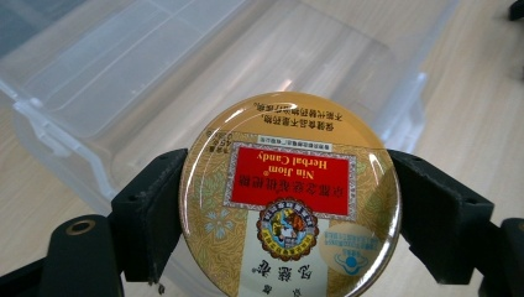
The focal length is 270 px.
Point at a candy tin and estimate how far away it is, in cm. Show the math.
Position in the image: (289, 196)
Endpoints: (180, 195), (398, 192)
Apparent span = sqrt((398 - 180)^2 + (195 - 192)^2) = 218 px
True span: about 6.3 cm
Distance = focal length * true span / apparent span = 270 * 6.3 / 218 = 7.8 cm
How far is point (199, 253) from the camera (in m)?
0.072
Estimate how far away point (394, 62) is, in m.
0.314
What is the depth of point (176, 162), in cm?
8.5
